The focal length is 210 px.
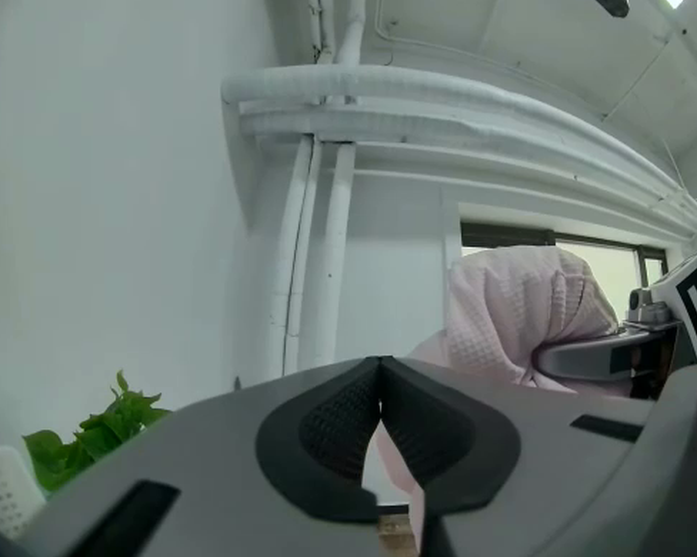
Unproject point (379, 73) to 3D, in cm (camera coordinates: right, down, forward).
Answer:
(9.0, -74.8, 58.2)

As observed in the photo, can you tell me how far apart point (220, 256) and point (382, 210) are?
0.824 metres

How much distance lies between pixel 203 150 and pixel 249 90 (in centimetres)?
30.3

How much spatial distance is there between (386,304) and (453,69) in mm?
1860

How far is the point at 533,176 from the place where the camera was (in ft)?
3.434

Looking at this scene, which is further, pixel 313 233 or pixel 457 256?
pixel 457 256

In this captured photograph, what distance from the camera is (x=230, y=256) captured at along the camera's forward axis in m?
0.986

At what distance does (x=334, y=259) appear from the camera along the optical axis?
33.79 inches

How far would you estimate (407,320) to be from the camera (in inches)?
40.76

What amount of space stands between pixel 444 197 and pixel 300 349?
3.539ft

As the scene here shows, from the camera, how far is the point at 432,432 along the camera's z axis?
0.231ft

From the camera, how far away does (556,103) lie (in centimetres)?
106.2

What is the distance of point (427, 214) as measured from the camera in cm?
109.5

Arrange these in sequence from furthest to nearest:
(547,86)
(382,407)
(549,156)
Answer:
1. (547,86)
2. (549,156)
3. (382,407)

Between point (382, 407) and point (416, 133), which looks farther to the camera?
point (416, 133)

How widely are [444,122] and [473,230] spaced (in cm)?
79.8

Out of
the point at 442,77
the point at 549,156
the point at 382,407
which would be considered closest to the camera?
the point at 382,407

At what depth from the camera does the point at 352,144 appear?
0.928 metres

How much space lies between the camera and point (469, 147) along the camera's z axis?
83.6 centimetres

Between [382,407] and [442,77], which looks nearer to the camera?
[382,407]

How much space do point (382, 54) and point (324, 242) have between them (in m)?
1.546

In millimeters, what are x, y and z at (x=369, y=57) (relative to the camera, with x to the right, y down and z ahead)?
(96, -1579, 1090)

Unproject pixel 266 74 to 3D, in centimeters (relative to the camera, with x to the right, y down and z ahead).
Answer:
(-35.2, -77.6, 61.7)
